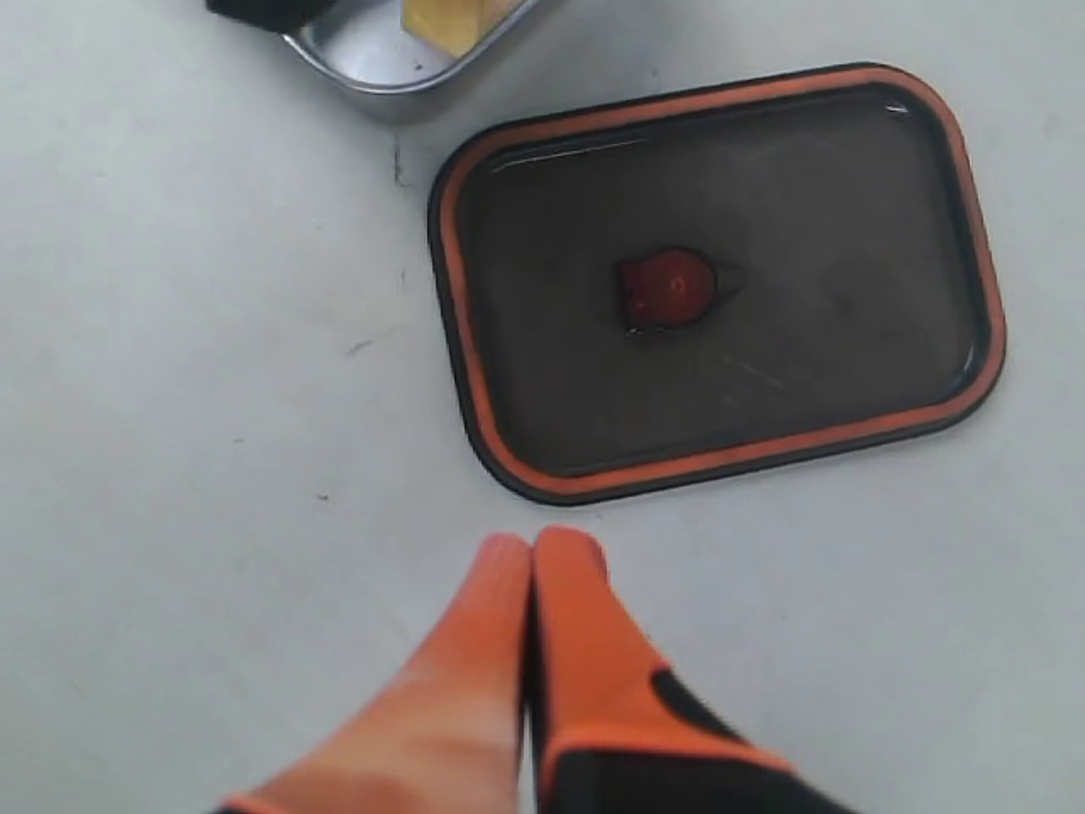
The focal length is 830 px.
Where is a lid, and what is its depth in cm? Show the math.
Position in the image: (814, 204)
Opposite edges: (444, 334), (984, 226)
Size in pixels = √((984 - 444)² + (334 - 226)²) = 551 px
True size ≈ 22.7 cm
Depth = focal length · true size / size in pixels = 830 · 22.7 / 551 = 34.2 cm
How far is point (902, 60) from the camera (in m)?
0.357
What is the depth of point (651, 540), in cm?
33.3
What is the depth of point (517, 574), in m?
0.100
